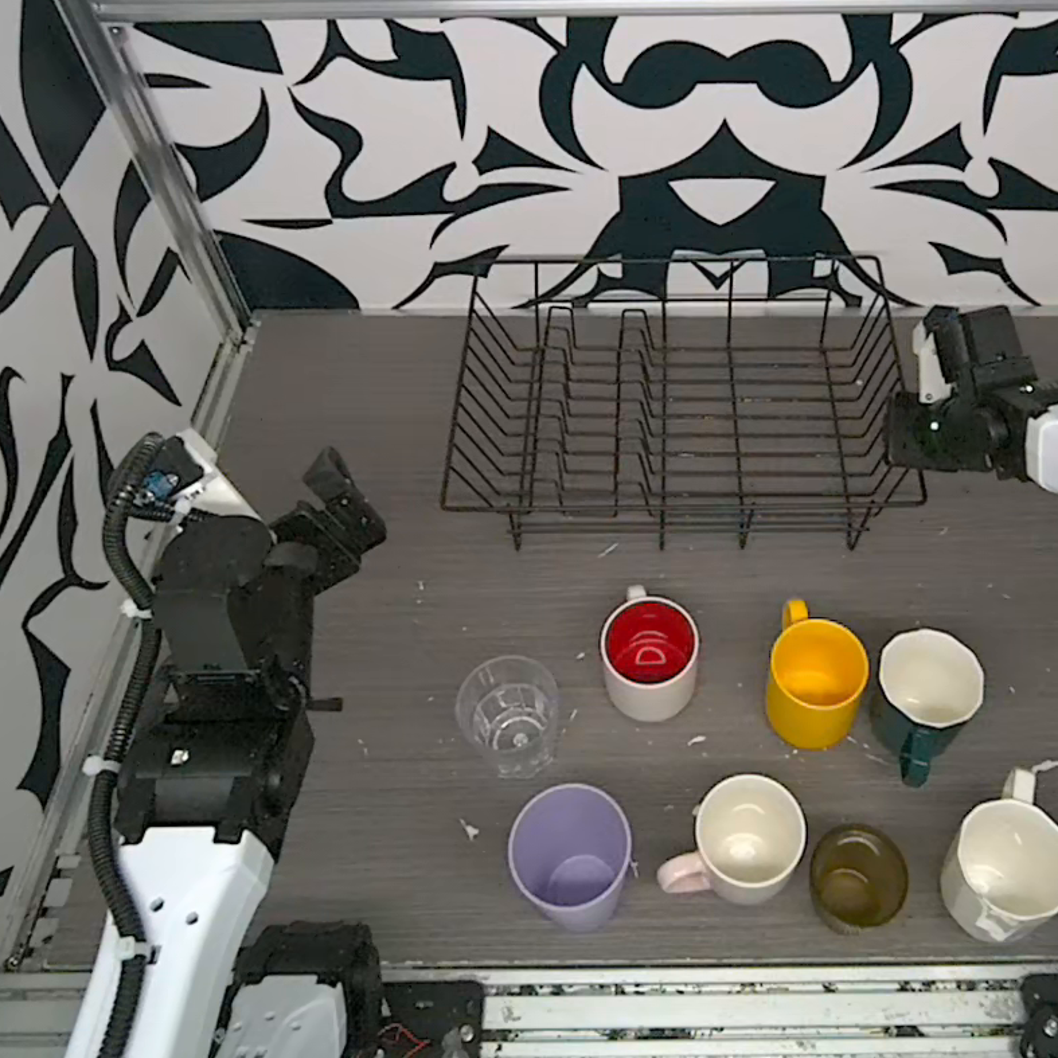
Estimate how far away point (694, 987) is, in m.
0.786
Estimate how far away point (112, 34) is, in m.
0.973
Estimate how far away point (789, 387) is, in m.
1.141
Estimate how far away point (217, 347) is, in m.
1.280
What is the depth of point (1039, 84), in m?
1.057
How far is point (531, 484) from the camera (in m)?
1.017
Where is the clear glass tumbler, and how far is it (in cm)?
(507, 711), 91.0 cm
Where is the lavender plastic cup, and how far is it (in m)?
(569, 852), 0.836 m
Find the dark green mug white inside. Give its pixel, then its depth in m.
(933, 678), 0.854 m
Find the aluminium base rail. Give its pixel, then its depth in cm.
(541, 1039), 76.4 cm
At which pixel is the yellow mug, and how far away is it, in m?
(818, 674), 0.914 m
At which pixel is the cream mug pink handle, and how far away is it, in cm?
(749, 831), 83.8 cm
